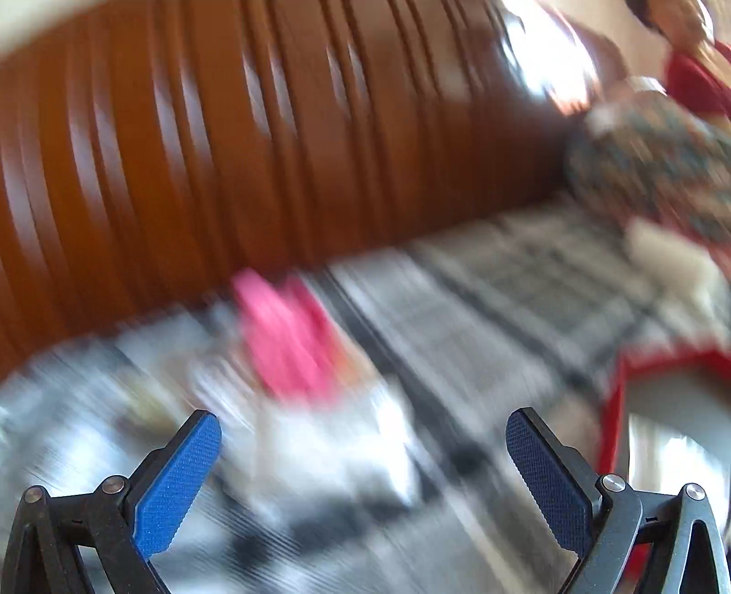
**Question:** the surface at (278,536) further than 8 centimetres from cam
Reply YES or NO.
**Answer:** YES.

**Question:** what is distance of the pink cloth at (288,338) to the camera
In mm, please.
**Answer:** Roughly 277 millimetres.

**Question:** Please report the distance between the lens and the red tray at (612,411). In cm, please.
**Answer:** Roughly 22.9 centimetres.

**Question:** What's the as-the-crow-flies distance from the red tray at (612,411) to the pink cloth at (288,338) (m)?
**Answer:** Roughly 0.291 metres.

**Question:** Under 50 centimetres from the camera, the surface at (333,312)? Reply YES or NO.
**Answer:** YES.

